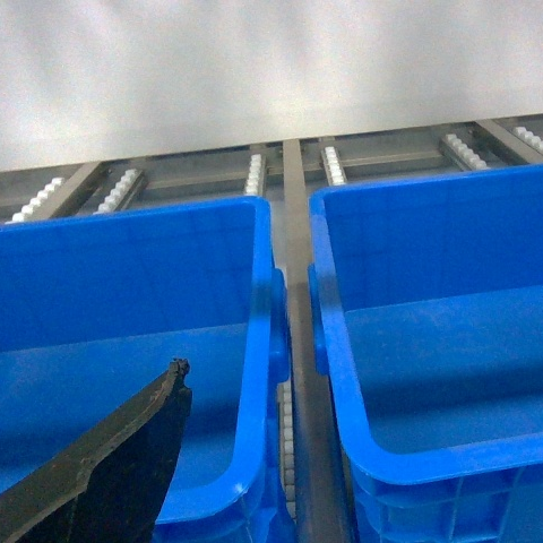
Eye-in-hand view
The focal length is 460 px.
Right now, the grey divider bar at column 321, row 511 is 291 mm from the gripper tips.
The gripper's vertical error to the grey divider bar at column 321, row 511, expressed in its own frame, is 257 mm down.
